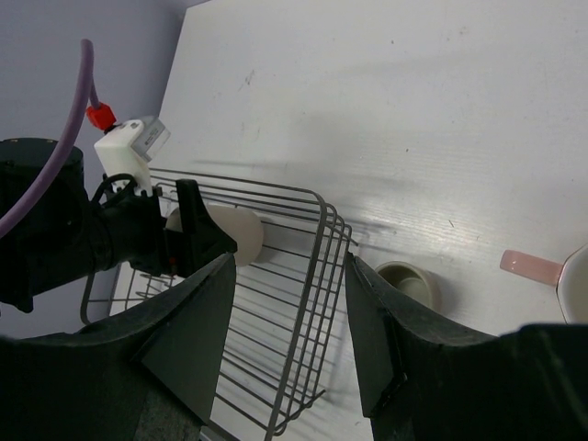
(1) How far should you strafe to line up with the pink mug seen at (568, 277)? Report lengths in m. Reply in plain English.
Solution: The side-to-side move that centers the gripper on the pink mug seen at (568, 277) is 0.16m right.
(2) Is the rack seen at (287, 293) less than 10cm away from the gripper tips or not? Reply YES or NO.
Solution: NO
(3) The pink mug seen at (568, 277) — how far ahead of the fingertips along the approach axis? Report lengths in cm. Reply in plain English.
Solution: The forward distance from the fingertips along the gripper's pointing direction to the pink mug seen at (568, 277) is 3cm.
